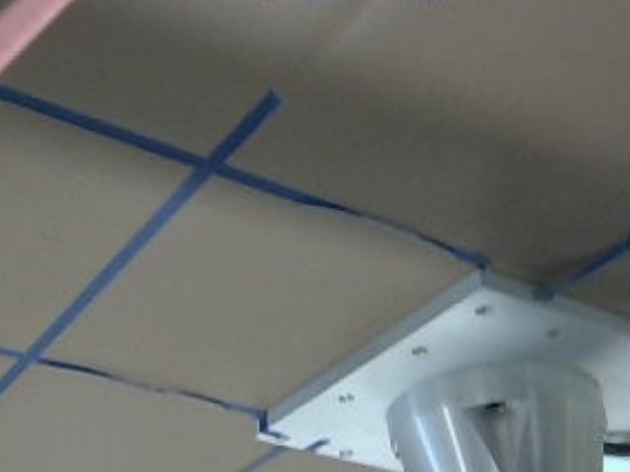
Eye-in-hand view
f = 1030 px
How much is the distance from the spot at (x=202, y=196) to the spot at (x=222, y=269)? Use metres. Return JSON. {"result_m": 0.075}
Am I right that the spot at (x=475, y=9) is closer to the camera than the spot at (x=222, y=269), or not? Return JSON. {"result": true}
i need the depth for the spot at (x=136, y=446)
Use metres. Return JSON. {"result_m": 0.820}
